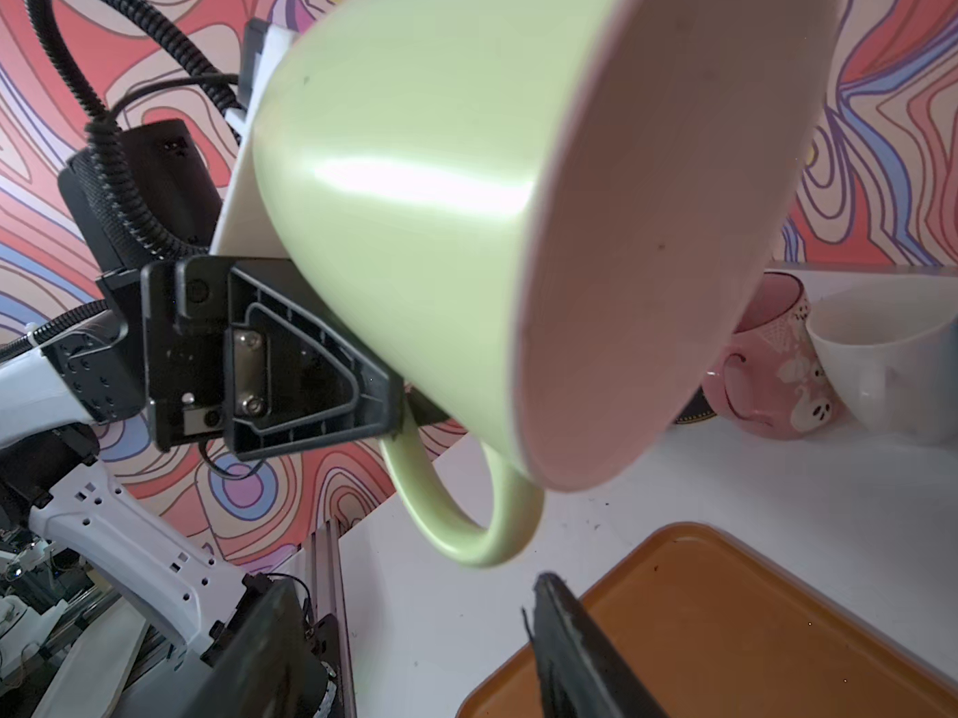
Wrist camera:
Is the white cup located at (887, 354) neither left of the centre nor in the exact middle of the photo? Yes.
If a conveyor moved the white cup located at (887, 354) sideways until it reached the gripper, would it carry the white cup located at (887, 354) left or right in the camera image? Left.
